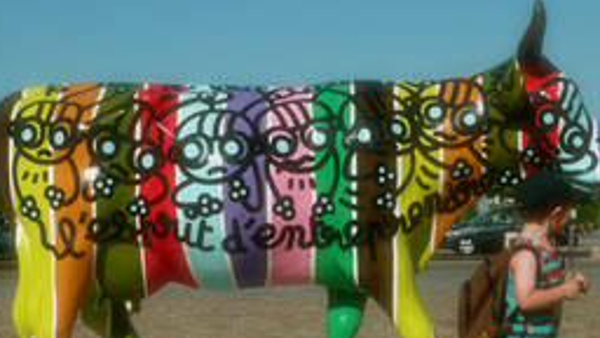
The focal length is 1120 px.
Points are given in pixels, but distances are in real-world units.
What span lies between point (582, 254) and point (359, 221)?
94.1 ft

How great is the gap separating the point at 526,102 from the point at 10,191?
2798 millimetres

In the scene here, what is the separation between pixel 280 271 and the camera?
5.96 m

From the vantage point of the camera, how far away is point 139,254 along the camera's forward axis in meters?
5.93

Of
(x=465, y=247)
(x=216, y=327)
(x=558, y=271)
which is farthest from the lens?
(x=465, y=247)

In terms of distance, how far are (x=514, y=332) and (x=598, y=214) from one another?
6036cm

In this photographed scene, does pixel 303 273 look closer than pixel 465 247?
Yes

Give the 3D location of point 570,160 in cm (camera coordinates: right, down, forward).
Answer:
(143, -4, 599)

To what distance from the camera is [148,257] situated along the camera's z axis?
595 centimetres

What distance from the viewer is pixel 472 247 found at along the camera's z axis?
35.6 meters

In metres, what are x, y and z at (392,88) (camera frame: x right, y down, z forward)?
(0.50, -0.44, 6.13)

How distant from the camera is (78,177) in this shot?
19.2 feet

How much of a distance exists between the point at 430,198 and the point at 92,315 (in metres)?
2.05

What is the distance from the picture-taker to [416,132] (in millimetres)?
5954

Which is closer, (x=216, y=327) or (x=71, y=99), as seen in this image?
(x=71, y=99)

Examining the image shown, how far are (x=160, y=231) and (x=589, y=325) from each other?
756cm

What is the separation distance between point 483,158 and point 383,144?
1.82 ft

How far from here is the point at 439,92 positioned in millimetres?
6080

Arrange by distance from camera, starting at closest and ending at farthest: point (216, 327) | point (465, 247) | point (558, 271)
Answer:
1. point (558, 271)
2. point (216, 327)
3. point (465, 247)

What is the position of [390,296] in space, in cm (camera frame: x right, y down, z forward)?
(48, 68, 591)

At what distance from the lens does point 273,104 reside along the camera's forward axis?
5.98 meters

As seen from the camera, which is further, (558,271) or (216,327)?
(216,327)

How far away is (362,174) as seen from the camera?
5853mm
